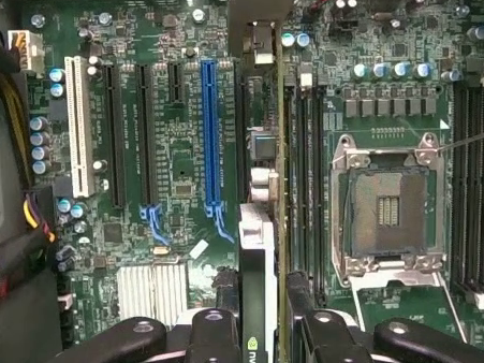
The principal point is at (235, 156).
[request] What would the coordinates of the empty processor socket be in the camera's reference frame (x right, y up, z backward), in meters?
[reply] (0.101, -0.036, -0.282)
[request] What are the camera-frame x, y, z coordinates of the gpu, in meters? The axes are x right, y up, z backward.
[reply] (0.007, -0.030, -0.135)
